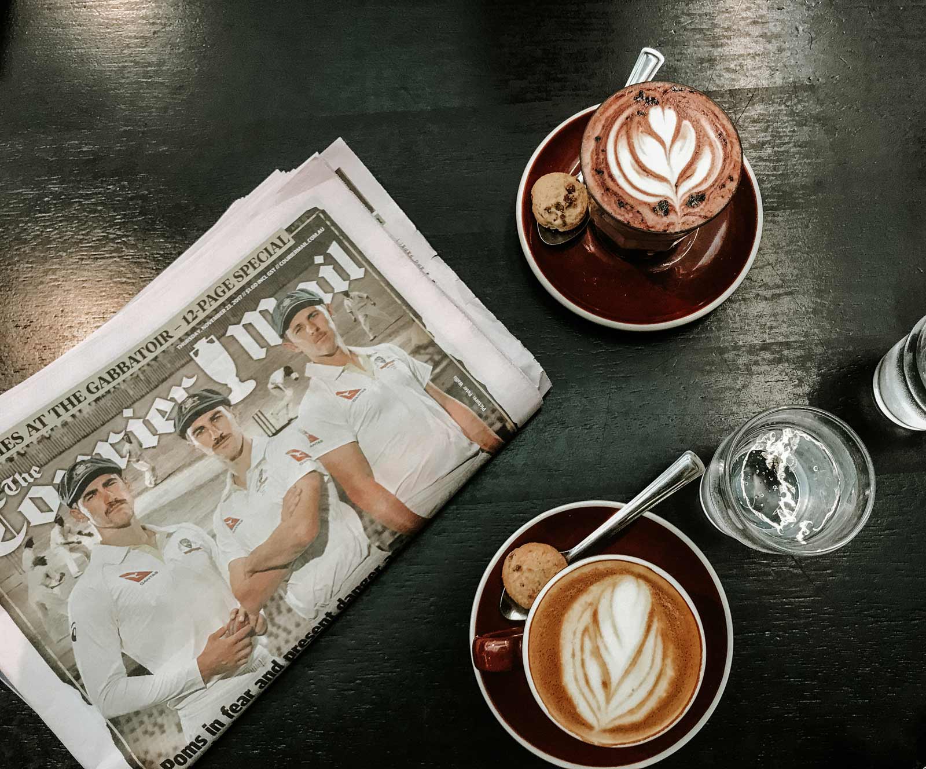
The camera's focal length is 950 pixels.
distance from the cappuccino cup seen at (614, 651) to the chocolate chip biscuit seen at (531, 571) is roughly 5.8cm
The distance between the lens and the clear drinking glass seen at (790, 482) is 53.7cm.
The actual distance between the clear drinking glass seen at (790, 482) and the red saucer seen at (635, 276) is close to 14.9cm.
